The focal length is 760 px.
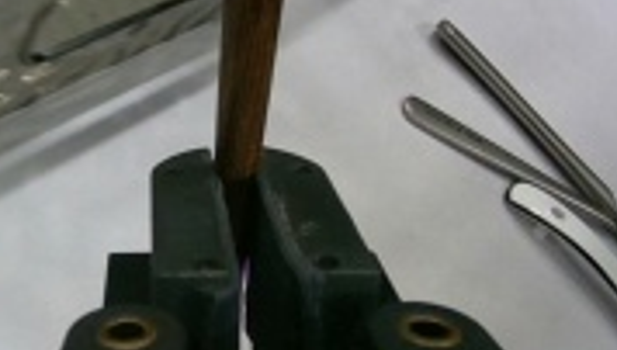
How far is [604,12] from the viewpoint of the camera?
460 mm

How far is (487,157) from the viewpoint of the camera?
1.113ft

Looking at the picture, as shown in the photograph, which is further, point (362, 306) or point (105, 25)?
point (105, 25)

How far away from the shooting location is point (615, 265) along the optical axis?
351mm

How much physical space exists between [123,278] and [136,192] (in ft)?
0.513

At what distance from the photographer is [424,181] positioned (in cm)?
31.6

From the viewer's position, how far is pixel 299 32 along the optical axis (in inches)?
12.50

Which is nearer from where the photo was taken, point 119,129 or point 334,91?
point 119,129

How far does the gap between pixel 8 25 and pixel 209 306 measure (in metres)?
0.125

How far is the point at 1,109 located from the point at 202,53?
0.089m

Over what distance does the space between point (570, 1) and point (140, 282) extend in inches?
16.03

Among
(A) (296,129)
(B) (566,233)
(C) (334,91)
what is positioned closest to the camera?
(A) (296,129)

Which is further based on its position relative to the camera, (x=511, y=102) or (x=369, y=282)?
(x=511, y=102)

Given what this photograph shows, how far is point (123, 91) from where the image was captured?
25.5 cm

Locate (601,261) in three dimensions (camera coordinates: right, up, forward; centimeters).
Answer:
(12.1, -3.6, 34.5)

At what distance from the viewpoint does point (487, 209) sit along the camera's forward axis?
32.8 cm

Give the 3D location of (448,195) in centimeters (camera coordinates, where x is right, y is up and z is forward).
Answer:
(5.5, -0.8, 32.0)

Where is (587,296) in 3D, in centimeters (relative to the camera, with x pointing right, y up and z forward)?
(11.2, -5.0, 33.7)

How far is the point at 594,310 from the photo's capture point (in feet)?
1.099

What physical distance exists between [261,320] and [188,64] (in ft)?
0.639

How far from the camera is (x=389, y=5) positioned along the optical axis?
0.359 m

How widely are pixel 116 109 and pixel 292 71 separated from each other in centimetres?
8.2

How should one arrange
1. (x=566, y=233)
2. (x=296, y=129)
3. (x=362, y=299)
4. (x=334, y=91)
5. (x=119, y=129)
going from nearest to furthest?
(x=362, y=299)
(x=119, y=129)
(x=296, y=129)
(x=334, y=91)
(x=566, y=233)
